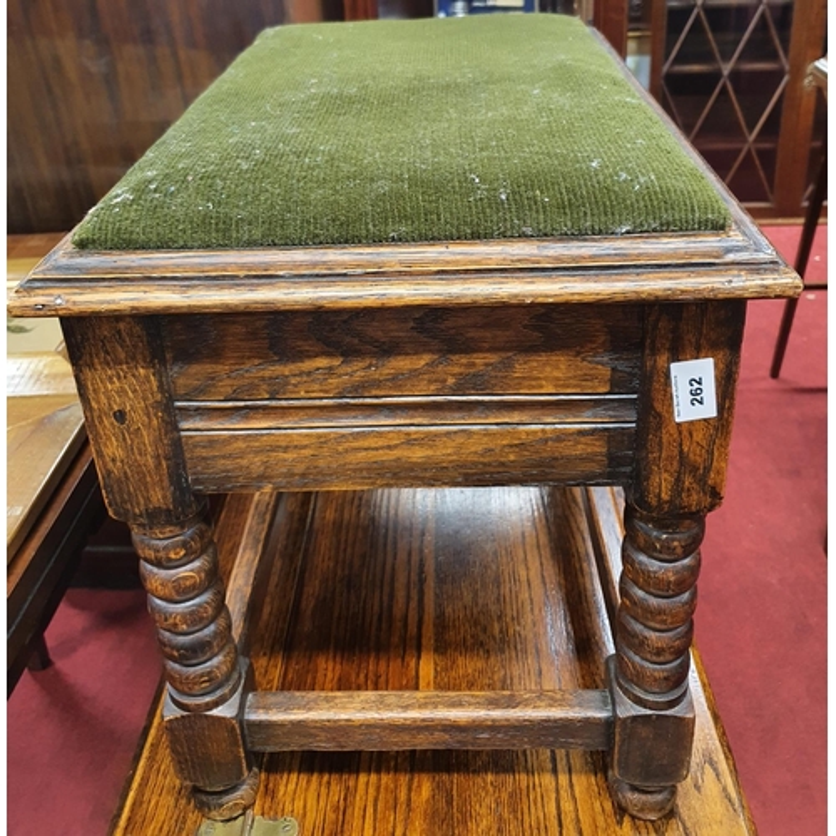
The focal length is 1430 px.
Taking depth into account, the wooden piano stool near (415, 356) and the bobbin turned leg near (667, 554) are 212 millimeters apart.
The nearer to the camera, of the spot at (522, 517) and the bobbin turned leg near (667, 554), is the bobbin turned leg near (667, 554).
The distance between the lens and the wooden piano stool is 867 millimeters.
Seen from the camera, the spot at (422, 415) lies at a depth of 891 millimeters.
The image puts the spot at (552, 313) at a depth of 853 millimeters.
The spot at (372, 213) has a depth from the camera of 843 millimeters.
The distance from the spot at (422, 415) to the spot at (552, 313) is 106 millimeters.
